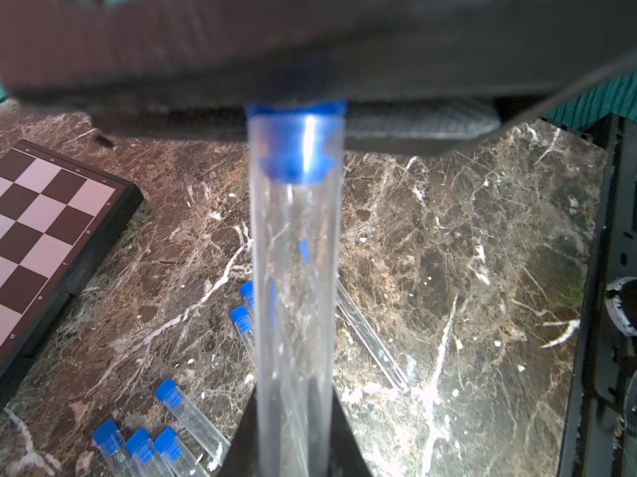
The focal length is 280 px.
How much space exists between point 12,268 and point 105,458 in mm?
173

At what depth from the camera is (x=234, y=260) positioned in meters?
0.292

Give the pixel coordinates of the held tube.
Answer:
(294, 290)

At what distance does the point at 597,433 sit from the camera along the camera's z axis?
28.6 cm

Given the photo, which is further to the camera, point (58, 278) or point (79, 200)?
point (79, 200)

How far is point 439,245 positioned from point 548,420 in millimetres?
170

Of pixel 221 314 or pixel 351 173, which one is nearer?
pixel 221 314

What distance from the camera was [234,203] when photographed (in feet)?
1.044

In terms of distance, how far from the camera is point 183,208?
305 mm

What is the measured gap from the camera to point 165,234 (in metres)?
0.290

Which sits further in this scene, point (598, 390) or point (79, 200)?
point (598, 390)

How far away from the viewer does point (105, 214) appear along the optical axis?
10.20 inches

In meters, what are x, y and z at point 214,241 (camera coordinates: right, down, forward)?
(-0.113, 0.002, 0.297)

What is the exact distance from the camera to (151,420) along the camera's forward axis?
22.6 cm

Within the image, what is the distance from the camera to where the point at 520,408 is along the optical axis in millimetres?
283

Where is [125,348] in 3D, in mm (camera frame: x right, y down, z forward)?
(-176, 93, 242)

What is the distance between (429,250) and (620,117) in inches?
15.51

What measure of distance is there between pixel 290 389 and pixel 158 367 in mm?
242
